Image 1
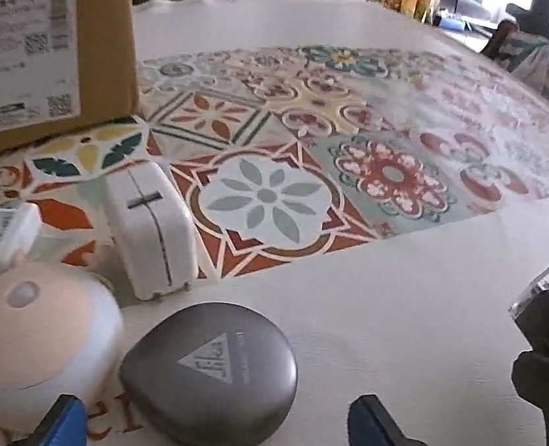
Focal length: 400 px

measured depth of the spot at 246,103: 30.9cm
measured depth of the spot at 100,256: 18.2cm
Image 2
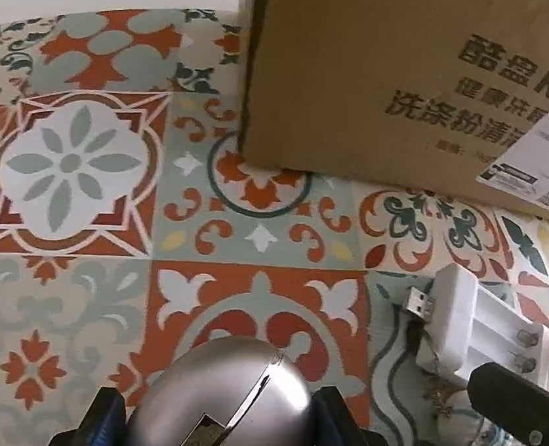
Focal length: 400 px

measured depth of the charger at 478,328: 16.5cm
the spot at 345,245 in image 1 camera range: 20.6cm
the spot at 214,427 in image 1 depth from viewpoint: 11.0cm
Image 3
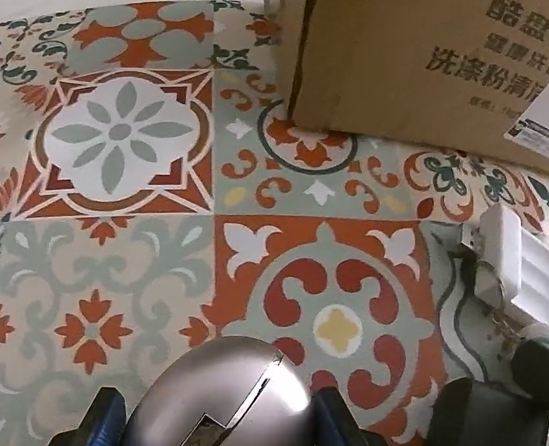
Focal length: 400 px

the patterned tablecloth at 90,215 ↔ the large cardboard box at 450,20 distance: 17.2cm
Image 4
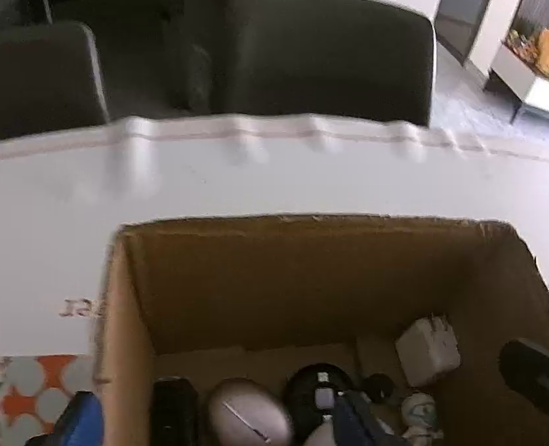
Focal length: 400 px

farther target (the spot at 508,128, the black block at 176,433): the spot at 508,128
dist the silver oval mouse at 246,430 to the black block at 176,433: 4.6cm
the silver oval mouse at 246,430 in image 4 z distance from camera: 22.8cm
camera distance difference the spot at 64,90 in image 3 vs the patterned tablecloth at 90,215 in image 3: 4.0cm
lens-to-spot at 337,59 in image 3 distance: 16.0cm
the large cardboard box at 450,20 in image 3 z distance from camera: 13.9cm
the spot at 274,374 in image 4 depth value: 29.0cm
